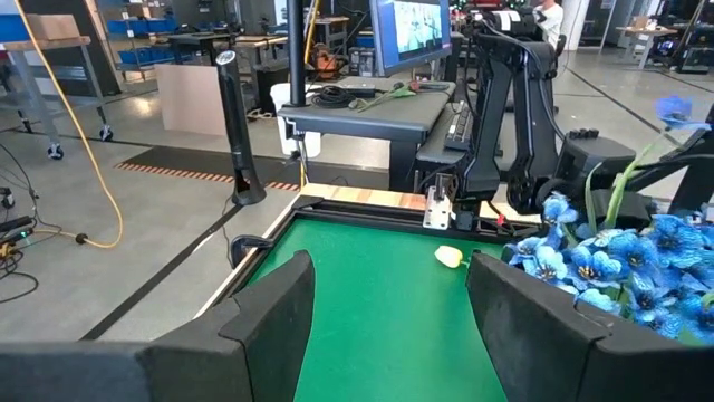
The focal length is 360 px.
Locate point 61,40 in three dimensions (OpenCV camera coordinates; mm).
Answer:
(-2584, -1417, 3099)

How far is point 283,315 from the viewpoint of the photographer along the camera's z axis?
76 mm

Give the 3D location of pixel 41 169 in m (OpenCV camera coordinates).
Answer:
(-2.759, -0.306, 3.097)

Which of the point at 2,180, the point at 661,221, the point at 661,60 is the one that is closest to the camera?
the point at 661,221

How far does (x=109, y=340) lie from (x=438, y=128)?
1.612 metres

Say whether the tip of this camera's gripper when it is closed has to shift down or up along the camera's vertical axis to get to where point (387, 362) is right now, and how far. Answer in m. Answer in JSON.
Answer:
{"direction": "down", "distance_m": 0.194}

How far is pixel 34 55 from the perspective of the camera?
328.4cm

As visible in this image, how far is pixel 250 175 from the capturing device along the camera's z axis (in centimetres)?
264.9

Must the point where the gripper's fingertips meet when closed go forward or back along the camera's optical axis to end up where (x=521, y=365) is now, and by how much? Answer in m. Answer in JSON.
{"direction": "back", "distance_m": 0.032}

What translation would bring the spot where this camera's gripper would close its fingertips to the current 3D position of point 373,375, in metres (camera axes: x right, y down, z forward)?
(0.007, 0.204, 0.360)

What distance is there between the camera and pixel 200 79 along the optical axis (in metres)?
3.621

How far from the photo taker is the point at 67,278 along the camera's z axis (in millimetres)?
1898

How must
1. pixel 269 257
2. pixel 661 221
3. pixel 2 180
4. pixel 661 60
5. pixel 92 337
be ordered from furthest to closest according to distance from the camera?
pixel 661 60 → pixel 2 180 → pixel 92 337 → pixel 269 257 → pixel 661 221

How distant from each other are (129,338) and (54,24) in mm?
3069

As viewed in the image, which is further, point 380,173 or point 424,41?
point 380,173

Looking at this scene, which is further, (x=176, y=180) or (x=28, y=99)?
(x=28, y=99)

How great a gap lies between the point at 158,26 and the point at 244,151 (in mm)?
3792

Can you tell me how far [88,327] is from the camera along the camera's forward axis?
1.604m

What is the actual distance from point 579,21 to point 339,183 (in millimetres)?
5645

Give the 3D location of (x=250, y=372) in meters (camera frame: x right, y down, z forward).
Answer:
(-0.018, 0.028, 0.060)

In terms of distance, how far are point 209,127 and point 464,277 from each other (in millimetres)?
3806

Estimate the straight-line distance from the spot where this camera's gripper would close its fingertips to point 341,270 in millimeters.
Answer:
558

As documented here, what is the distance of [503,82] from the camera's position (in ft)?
1.863

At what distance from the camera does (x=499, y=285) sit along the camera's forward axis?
86 mm

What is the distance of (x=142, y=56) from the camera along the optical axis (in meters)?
5.098

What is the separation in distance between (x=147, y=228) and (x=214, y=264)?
26.43 inches
